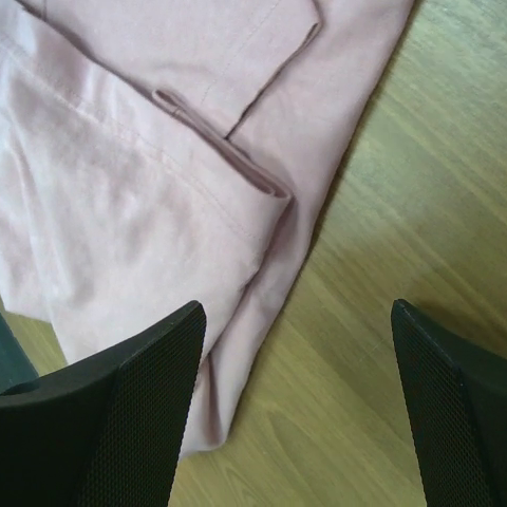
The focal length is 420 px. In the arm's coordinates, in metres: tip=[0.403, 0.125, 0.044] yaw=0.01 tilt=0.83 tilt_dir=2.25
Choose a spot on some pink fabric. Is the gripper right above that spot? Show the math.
Pink fabric: at (160, 142)
Going straight down, the gripper lands at: (337, 287)
Error right in the picture ≈ -0.086 m
Error up in the picture ≈ 0.060 m
Picture right, in the arm's axes = (cos(yaw), sin(yaw)) = (cos(0.01), sin(0.01)) = (1.000, 0.010)
Picture up, in the arm's axes = (-sin(yaw), cos(yaw)) = (-0.010, 1.000)
Move = error right · picture right + error up · picture up = -0.086 · (1.000, 0.010) + 0.060 · (-0.010, 1.000) = (-0.087, 0.059) m
New position = tip + move = (0.403, 0.125) + (-0.087, 0.059) = (0.316, 0.184) m
Distance to move = √((-0.087)² + 0.059²) = 0.105 m
Lined up (within 0.02 m)? 0.105 ≥ 0.02, so no
